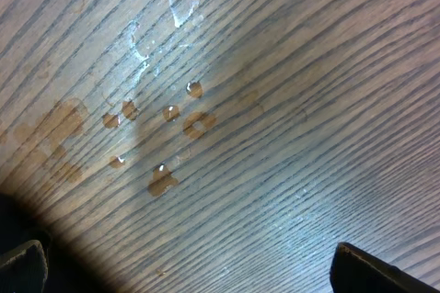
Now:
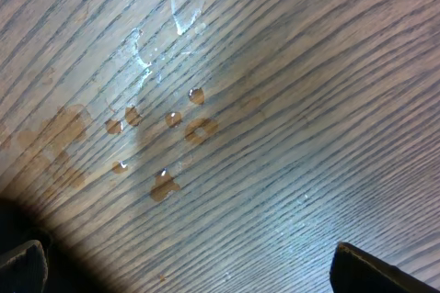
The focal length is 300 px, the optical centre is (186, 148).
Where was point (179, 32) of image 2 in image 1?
[176, 24]
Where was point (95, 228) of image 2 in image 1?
[93, 223]
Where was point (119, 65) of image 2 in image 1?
[116, 58]
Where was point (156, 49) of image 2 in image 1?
[153, 41]
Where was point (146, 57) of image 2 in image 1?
[143, 50]
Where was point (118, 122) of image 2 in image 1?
[115, 116]
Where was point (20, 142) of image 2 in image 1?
[17, 137]
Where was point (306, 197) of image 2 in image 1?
[305, 191]
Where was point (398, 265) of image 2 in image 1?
[397, 262]
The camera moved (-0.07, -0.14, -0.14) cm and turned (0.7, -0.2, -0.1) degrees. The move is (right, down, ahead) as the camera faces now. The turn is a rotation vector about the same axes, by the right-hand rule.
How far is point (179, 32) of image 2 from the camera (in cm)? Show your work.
Same point in image 1: (176, 24)
Lens distortion: small
Without the rotation = (176, 24) rotated by (-0.7, 0.2, 0.1) degrees = (177, 28)
Shift in y = 28 - 32 = -4 px, too small to triangulate
Estimated depth ~ 16.4 cm
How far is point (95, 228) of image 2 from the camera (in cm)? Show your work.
Same point in image 1: (93, 223)
Lens distortion: small
Without the rotation = (93, 223) rotated by (-0.7, 0.2, 0.1) degrees = (94, 227)
Shift in x = 94 - 95 = -1 px, too small to triangulate
Estimated depth ~ 20.3 cm
